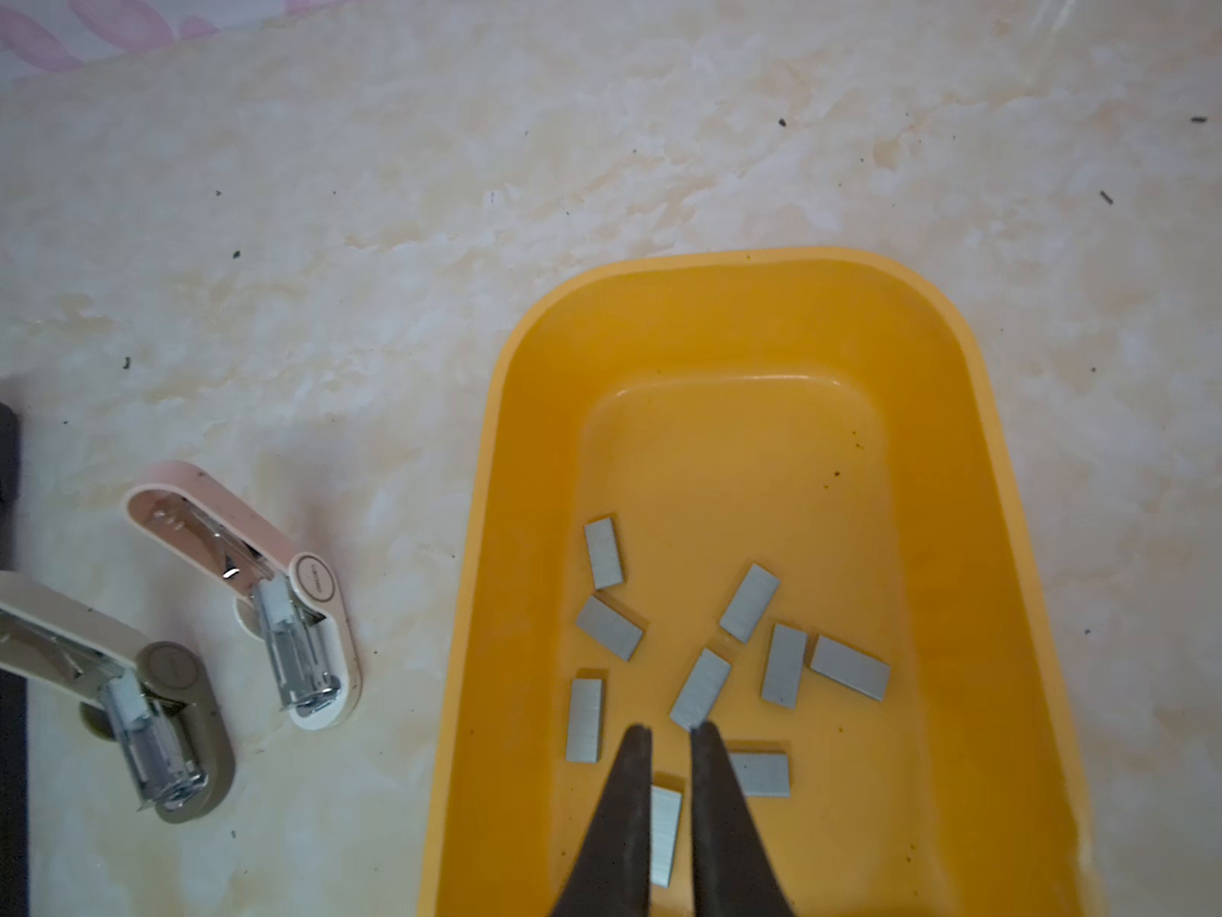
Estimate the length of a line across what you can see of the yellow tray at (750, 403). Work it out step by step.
Real size ≈ 16.6 cm
Opposite edges: (461, 583), (1039, 583)
Size in pixels = 1039 − 461 = 578 px
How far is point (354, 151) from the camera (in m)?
0.326
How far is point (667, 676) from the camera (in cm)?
20.1
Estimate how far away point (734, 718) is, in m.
0.193
